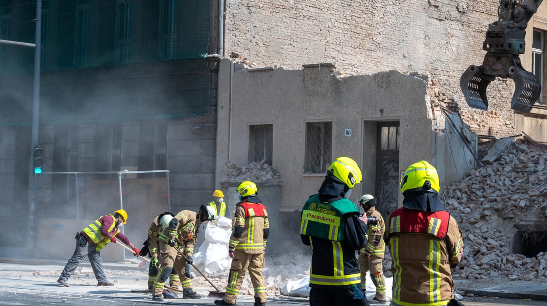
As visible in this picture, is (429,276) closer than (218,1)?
Yes

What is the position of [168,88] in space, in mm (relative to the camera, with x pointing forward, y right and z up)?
(21281, -3012, 1865)

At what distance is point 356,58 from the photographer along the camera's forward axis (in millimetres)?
22234

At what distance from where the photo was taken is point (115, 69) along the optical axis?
22688 mm

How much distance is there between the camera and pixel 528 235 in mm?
16016

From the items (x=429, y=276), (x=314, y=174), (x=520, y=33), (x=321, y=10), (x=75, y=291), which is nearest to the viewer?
(x=429, y=276)

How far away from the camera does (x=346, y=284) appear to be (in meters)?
6.03

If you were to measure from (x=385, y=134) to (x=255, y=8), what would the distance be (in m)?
5.49

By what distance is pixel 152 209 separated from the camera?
20844mm

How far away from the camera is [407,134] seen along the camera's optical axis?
17.0 meters

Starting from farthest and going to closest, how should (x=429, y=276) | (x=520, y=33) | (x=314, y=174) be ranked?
1. (x=314, y=174)
2. (x=520, y=33)
3. (x=429, y=276)

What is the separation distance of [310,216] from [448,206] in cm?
1092

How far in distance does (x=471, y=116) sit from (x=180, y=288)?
39.8 ft

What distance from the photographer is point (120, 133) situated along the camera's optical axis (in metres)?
22.6

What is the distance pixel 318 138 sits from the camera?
61.5 ft

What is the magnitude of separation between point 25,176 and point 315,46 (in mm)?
11791

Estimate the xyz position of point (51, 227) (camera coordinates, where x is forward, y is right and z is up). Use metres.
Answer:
(20.72, -6.21, -2.07)

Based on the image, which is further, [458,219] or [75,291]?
[458,219]

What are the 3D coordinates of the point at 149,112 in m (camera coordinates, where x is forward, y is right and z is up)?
(21.70, -3.63, 1.18)

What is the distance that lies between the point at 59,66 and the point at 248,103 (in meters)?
7.99

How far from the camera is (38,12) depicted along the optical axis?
21.9 m

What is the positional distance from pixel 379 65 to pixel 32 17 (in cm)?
1222

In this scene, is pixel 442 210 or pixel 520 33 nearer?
pixel 442 210
